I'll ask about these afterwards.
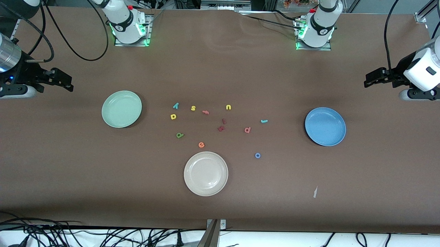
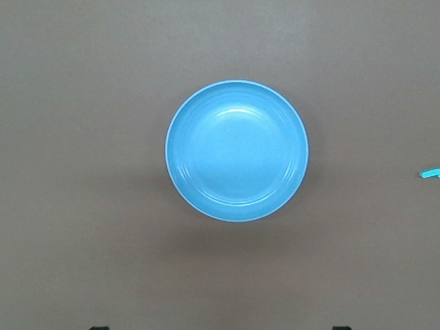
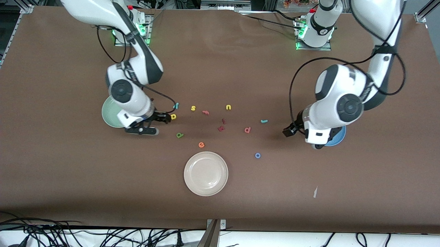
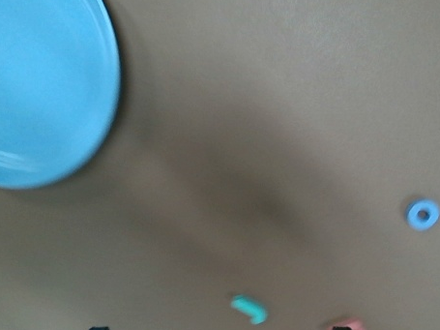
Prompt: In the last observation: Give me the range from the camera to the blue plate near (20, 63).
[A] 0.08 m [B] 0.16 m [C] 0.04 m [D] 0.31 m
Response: D

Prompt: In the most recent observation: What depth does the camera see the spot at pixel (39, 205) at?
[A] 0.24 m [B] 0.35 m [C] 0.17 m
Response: B

